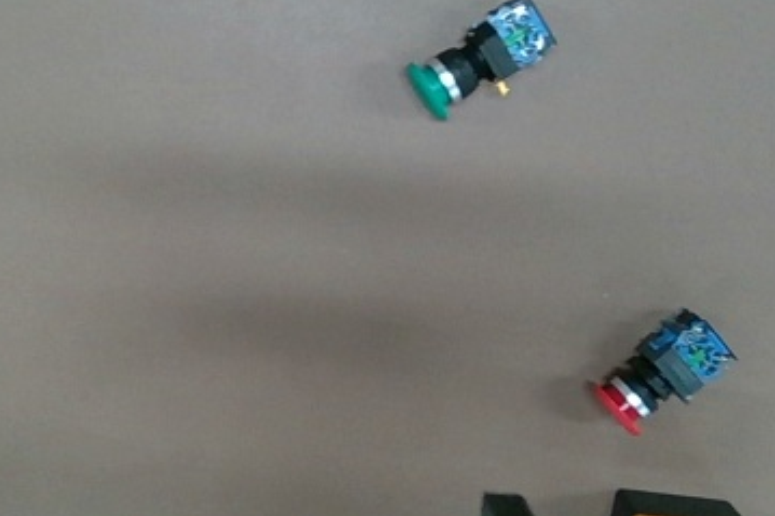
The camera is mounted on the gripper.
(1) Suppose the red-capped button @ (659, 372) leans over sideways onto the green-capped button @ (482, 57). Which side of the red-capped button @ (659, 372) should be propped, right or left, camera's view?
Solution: left
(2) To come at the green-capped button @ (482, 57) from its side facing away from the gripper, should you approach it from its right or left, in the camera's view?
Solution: right
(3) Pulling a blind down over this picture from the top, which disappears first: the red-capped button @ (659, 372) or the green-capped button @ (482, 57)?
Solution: the green-capped button
